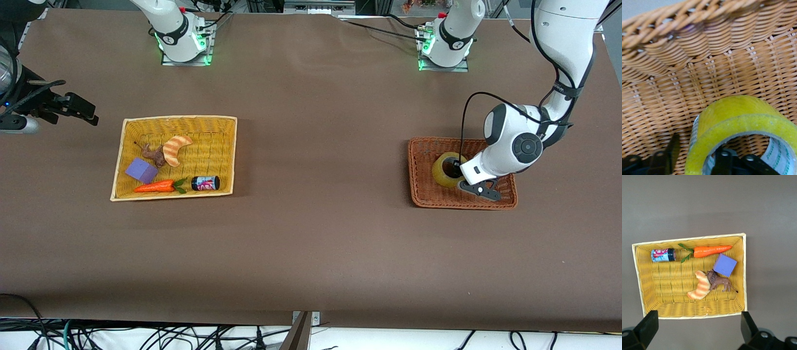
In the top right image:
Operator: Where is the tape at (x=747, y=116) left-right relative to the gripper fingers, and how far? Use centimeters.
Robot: Right by 4 centimeters
